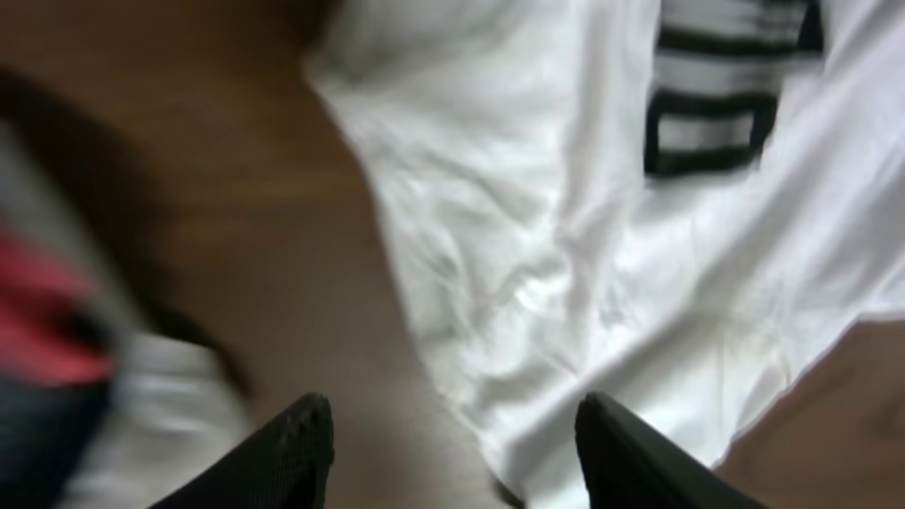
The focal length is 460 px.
<question>right of the claw: the white garment located at (665,294)? Answer yes or no.</question>
<answer>Yes</answer>
<question>How far forward until the jaws are level with the white garment located at (665,294) in millimeters? Roughly is fine. Answer in a sentence.</question>
<answer>The fingertips would draw even with the white garment located at (665,294) after a forward move of 142 millimeters.</answer>
